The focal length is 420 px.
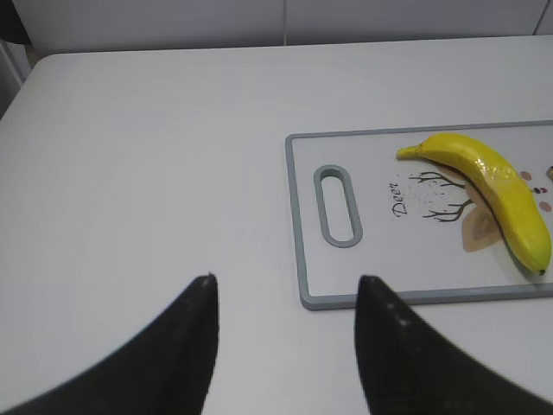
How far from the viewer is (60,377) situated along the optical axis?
348 millimetres

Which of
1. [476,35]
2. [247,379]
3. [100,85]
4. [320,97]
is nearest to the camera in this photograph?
[247,379]

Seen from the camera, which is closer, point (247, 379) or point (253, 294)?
point (247, 379)

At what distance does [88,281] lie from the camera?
407 mm

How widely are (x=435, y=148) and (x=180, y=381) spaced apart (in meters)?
0.440

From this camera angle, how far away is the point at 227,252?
0.421 meters

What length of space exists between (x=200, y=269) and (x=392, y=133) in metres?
0.284

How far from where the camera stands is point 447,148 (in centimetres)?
46.4

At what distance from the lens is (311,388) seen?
33.4 centimetres

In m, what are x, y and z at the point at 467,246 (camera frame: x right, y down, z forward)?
(0.181, 0.049, 0.409)

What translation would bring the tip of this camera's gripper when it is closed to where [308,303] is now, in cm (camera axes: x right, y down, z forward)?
(2.4, 6.3, 25.7)

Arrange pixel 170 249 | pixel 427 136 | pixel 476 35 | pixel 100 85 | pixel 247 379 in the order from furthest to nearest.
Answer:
pixel 476 35 > pixel 100 85 > pixel 427 136 > pixel 170 249 > pixel 247 379

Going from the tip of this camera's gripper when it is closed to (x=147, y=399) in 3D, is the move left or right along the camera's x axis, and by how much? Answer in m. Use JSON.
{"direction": "left", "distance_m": 0.022}

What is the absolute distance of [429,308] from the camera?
37.7 cm

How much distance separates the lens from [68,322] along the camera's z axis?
37.9cm

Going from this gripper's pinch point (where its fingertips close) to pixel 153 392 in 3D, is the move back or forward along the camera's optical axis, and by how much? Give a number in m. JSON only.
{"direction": "back", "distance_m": 0.052}

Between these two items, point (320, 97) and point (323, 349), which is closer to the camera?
point (323, 349)

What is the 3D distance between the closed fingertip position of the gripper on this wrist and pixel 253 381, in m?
0.249

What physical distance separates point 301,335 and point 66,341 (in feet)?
0.664

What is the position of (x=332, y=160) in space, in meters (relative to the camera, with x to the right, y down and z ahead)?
(0.063, -0.041, 0.497)

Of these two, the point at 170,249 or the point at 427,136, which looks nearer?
the point at 170,249

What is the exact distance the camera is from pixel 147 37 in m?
0.681

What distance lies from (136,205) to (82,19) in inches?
14.53

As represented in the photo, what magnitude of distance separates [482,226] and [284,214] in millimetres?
198

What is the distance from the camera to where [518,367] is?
1.108 ft

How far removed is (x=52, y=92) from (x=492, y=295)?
621mm

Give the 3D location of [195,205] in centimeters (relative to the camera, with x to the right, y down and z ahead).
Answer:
(-9.1, 1.1, 46.5)
